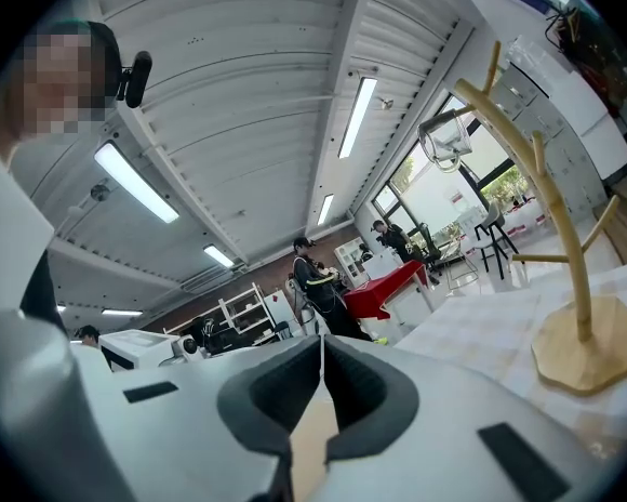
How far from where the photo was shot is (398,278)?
1384mm

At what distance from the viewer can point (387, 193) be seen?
4.139m

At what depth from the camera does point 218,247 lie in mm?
3446

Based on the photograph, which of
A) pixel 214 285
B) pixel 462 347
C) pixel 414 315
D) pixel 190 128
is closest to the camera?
pixel 462 347

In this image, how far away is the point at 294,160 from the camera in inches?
94.08

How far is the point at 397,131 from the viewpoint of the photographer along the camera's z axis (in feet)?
8.667

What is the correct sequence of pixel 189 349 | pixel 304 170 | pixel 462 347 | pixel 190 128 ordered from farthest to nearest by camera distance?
pixel 304 170, pixel 190 128, pixel 462 347, pixel 189 349

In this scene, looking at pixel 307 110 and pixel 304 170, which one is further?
pixel 304 170

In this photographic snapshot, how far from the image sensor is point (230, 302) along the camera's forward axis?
4004mm

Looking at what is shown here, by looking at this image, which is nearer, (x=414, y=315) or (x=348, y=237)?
(x=414, y=315)

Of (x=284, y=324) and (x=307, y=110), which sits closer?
(x=307, y=110)

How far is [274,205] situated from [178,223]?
174.2 cm

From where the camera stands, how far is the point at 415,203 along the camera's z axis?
350.1 centimetres

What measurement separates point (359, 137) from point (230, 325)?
16.461 ft

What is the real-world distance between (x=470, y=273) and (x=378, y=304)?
1.963m

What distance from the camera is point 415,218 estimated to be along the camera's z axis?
12.015ft

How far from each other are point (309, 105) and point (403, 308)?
10.692ft

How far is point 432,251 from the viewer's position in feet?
9.640

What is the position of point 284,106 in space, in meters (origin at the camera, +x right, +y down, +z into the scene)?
(-0.341, -1.656, 1.519)

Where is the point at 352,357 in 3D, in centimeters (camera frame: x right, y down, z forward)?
(2.1, 5.8, 7.8)

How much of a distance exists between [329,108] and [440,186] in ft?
8.914

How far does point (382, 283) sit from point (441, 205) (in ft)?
9.646

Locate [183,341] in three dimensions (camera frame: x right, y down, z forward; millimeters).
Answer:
(-142, 96, 137)
